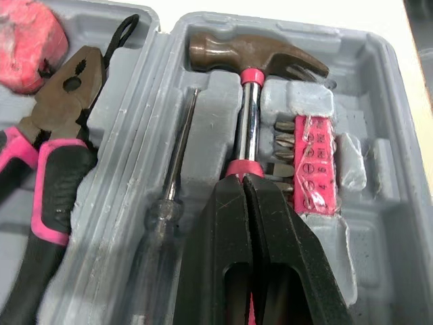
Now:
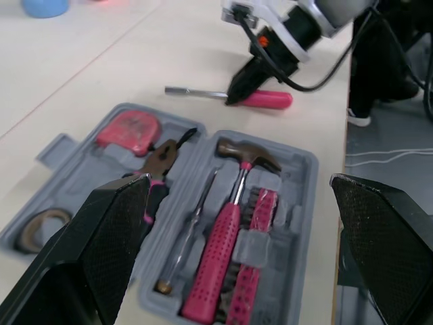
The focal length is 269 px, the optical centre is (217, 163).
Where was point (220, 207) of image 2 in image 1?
[220, 172]
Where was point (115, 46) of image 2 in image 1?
out of view
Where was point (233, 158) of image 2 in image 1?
[224, 65]
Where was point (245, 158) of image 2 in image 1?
[248, 61]
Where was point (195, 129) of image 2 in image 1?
[136, 19]
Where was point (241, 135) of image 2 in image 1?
[231, 18]
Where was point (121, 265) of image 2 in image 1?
on the gripper
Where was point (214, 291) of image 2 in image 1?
out of view
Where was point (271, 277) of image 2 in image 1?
[366, 313]
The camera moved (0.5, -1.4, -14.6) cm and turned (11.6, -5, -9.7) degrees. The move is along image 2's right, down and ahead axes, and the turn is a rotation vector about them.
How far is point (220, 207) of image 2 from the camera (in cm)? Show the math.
Match in image 1: (220, 172)
Lens distortion: small
Without the rotation = (220, 172) rotated by (-11.6, 5, 9.7) degrees = (238, 230)
Shift in y = 230 − 207 = 23 px
Pixels from centre = 230 − 163 = 67 px
Depth = (focal length × move down − pixels from centre × move ahead) / shift = (269 × (-1.4) − 67 × (-14.6)) / 23 = (-376.6 − (-978.2)) / 23 = 601.6 / 23 = 26.2 cm
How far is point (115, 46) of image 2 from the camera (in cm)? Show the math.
Match in image 1: out of view, so can't triangulate
Depth by eye ≈ 45.5 cm
